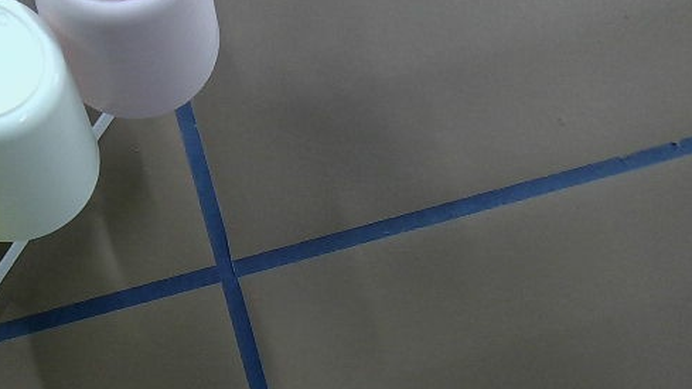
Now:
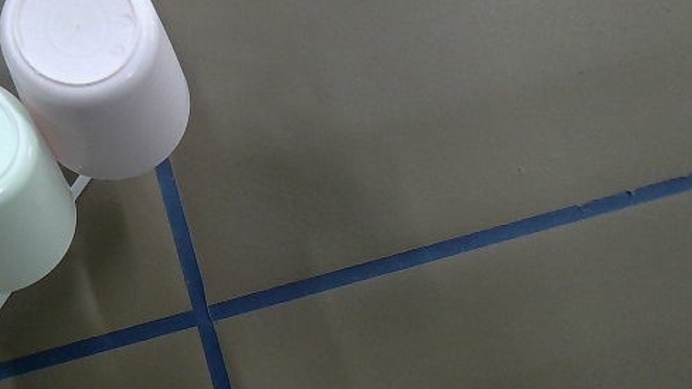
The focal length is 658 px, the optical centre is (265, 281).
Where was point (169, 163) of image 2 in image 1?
[190, 107]
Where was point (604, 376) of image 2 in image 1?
[646, 336]
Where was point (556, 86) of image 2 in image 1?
[600, 31]
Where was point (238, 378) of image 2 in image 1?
[264, 336]
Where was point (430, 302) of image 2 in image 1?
[466, 257]
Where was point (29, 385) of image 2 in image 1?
[44, 343]
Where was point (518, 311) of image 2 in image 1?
[557, 268]
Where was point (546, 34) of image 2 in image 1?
out of view
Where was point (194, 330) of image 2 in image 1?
[218, 286]
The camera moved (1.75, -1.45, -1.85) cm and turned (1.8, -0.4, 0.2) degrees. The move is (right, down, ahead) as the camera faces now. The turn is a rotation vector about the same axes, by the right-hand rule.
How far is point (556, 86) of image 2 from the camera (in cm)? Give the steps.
Same point in image 1: (600, 31)
Lens distortion: small
Corrected for the turn = (600, 31) rotated by (-1.8, 0.4, -0.2) degrees = (601, 52)
Disparity in x = 601 - 556 = 45 px
Pixels from centre = 601 - 265 = 336 px
Depth = (focal length * move right - pixels from centre * move ahead) / disparity = (658 * 1.75 - 336 * (-1.85)) / 45 = (1151.5 - (-621.6)) / 45 = 1773.1 / 45 = 39.4 cm
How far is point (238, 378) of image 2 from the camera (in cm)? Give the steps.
Same point in image 1: (264, 336)
Lens distortion: small
Corrected for the turn = (264, 336) rotated by (-1.8, 0.4, -0.2) degrees = (269, 357)
Disparity in x = 269 - 238 = 31 px
Pixels from centre = 269 - 265 = 4 px
Depth = (focal length * move right - pixels from centre * move ahead) / disparity = (658 * 1.75 - 4 * (-1.85)) / 31 = (1151.5 - (-7.4)) / 31 = 1158.9 / 31 = 37.4 cm
